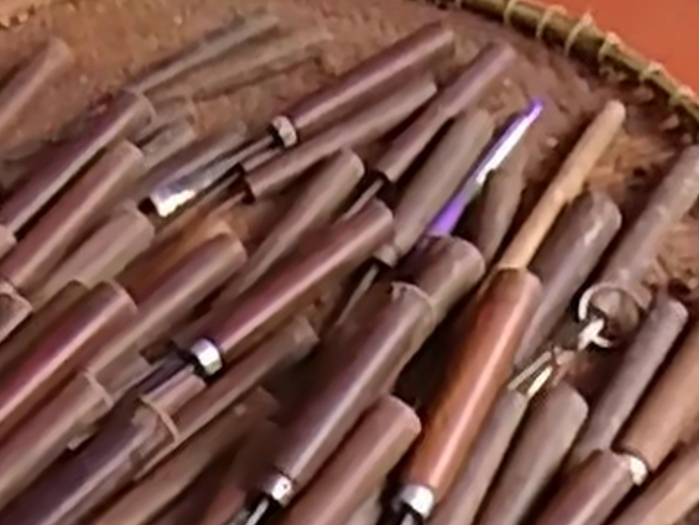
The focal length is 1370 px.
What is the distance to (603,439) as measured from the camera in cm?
56.1

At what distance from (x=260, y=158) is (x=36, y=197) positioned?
115 mm

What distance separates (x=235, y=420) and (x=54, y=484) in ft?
0.26

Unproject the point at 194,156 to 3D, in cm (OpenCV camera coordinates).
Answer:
(-8.0, -5.5, 70.4)

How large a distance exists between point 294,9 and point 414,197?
0.19 m

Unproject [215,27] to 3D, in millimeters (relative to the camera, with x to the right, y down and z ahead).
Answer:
(-79, -139, 806)

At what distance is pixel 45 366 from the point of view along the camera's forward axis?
570 mm

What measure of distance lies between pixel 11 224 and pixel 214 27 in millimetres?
207

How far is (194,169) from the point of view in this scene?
27.40 inches

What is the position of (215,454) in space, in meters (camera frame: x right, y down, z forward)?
(-0.055, 0.079, 0.564)

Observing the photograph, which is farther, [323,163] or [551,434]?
[323,163]

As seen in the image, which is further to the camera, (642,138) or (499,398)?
(642,138)

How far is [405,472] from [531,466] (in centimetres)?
5.7

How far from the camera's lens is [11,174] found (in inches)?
28.67

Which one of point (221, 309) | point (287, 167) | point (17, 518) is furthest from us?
point (287, 167)

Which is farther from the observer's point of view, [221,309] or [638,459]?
[221,309]

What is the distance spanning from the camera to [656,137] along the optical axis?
70.4 centimetres

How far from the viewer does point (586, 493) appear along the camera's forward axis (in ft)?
1.75

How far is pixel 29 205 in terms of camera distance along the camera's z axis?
26.26 inches

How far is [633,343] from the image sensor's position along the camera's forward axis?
1.943 feet

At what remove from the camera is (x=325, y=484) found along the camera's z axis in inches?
20.94

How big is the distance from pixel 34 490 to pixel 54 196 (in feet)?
0.60

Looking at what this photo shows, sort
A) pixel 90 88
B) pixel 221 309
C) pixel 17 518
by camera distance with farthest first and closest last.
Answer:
pixel 90 88
pixel 221 309
pixel 17 518
